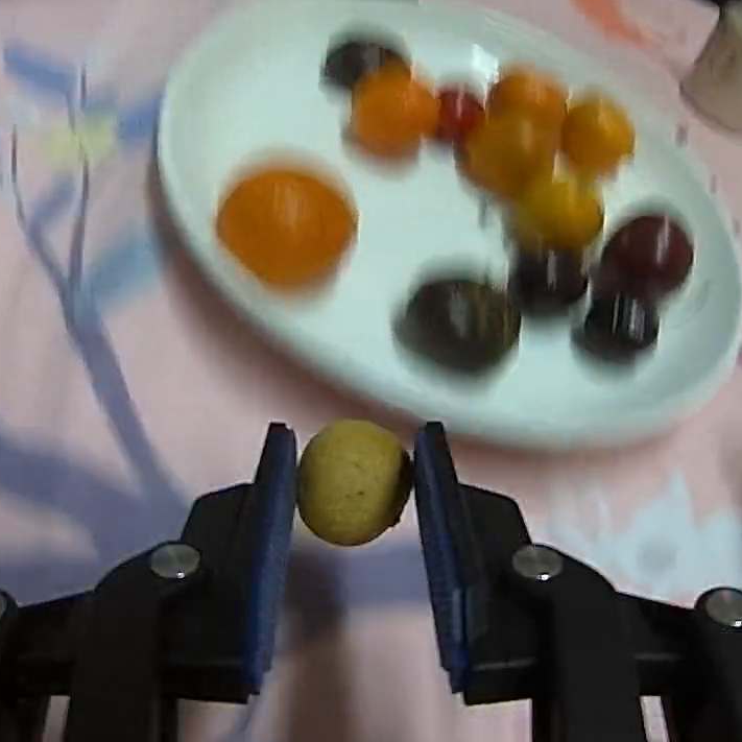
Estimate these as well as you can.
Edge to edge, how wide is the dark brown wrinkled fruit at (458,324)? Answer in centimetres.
About 3.7 cm.

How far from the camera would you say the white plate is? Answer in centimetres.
About 26.7 cm.

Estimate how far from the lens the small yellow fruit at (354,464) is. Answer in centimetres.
About 11.7 cm.

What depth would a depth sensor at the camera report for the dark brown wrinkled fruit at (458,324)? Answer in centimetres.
About 19.7 cm.

